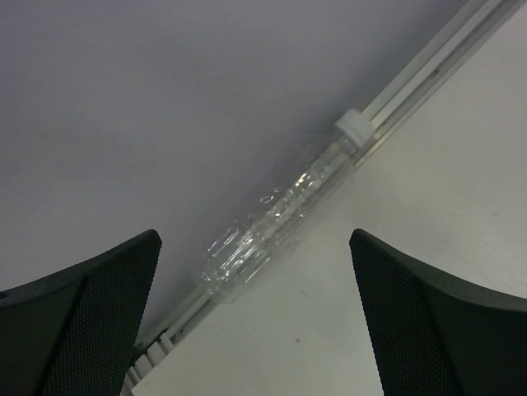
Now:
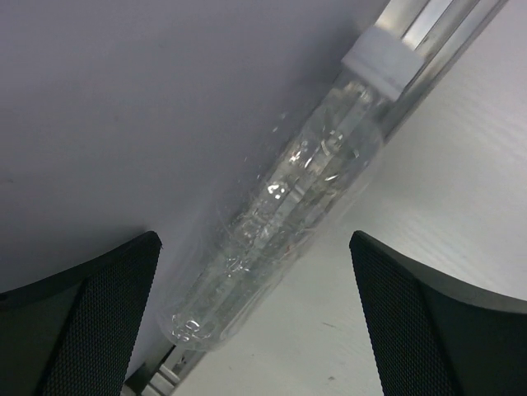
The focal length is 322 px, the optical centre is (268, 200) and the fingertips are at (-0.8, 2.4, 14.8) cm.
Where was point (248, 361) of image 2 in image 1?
[234, 324]
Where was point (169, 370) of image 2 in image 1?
[167, 339]
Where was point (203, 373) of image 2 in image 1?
[196, 337]
